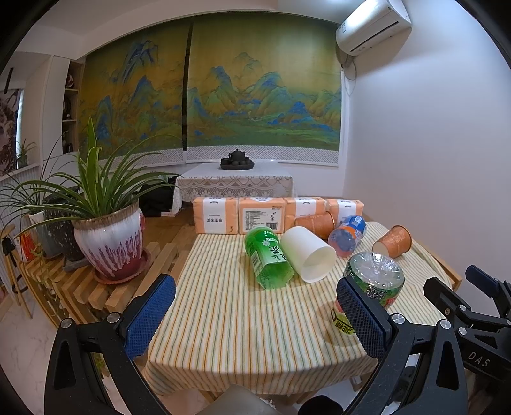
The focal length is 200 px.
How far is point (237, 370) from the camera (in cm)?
17.9
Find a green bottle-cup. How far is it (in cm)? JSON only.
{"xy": [266, 255], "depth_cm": 31.2}
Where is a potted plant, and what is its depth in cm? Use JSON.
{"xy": [108, 236], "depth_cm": 26.5}
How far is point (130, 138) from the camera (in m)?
1.602
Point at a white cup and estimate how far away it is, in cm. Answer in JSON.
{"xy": [308, 253], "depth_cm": 30.6}
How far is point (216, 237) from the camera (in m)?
0.483
